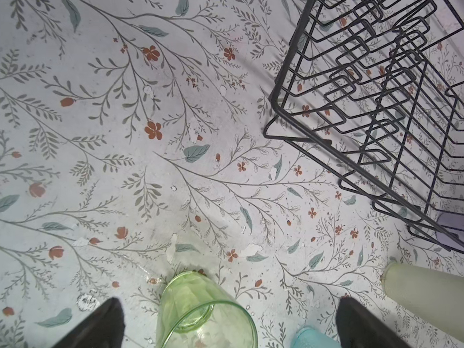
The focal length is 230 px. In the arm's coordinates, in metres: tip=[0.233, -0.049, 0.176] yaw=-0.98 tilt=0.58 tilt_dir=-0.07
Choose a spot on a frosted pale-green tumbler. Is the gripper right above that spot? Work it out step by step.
Frosted pale-green tumbler: pixel (205, 328)
Where the gripper would land: (172, 227)
Offset right in the picture ≈ 0.037 m
Offset up in the picture ≈ -0.113 m
Picture right, in the arm's axes = (cos(yaw), sin(yaw)) = (cos(-0.98), sin(-0.98)) = (0.557, -0.830)
Picture up, in the arm's axes = (-sin(yaw), cos(yaw)) = (0.830, 0.557)
Move = offset right × picture right + offset up × picture up = 0.037 × (0.557, -0.830) + (-0.113) × (0.830, 0.557) = (-0.073, -0.094) m
New position = tip + move = (0.233, -0.049) + (-0.073, -0.094) = (0.160, -0.143) m
Length of the move = √((-0.073)² + (-0.094)²) = 0.119 m
Lined up (within 0.02 m)? 0.119 ≥ 0.02, so no
